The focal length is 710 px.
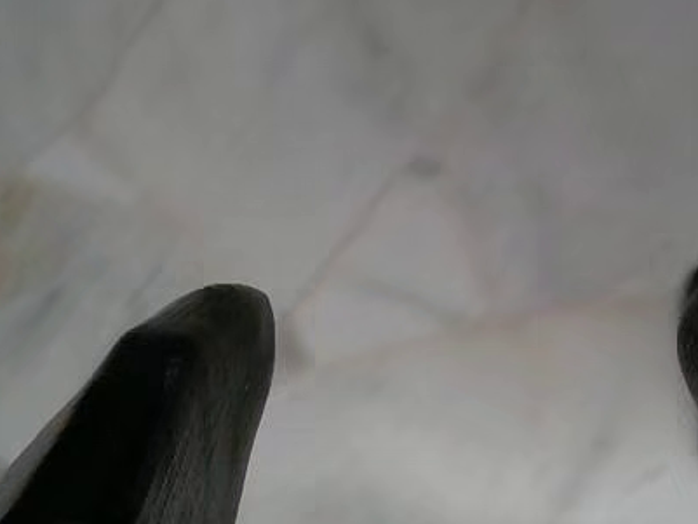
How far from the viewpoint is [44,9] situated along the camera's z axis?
0.880 meters

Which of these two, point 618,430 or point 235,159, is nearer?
point 618,430

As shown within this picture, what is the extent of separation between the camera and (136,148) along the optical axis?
83.7cm

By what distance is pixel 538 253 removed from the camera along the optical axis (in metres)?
0.641

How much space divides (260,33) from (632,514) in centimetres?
63.5

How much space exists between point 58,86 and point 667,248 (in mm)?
707

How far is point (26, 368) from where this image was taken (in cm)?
87.7

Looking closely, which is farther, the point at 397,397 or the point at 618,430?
the point at 397,397

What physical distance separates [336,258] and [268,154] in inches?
5.82

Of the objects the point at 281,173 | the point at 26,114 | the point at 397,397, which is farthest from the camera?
the point at 26,114

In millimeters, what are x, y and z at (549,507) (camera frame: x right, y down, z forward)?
(189, 233, 649)

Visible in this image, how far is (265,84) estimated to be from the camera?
80.0 cm

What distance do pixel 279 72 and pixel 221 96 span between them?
0.072 meters

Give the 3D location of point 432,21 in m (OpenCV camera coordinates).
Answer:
(0.089, -0.255, 0.738)

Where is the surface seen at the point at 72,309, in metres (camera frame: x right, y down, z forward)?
(-0.318, 0.055, 0.856)

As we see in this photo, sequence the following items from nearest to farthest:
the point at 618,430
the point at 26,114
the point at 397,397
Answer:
the point at 618,430 → the point at 397,397 → the point at 26,114

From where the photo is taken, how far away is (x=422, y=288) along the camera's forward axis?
2.255ft

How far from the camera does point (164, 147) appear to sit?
82.8 centimetres

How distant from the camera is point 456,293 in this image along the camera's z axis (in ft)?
2.203

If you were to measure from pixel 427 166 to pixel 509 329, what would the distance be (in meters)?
0.182

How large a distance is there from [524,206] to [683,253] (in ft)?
0.488

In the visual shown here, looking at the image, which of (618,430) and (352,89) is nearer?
(618,430)

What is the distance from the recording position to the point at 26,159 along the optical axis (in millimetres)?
876
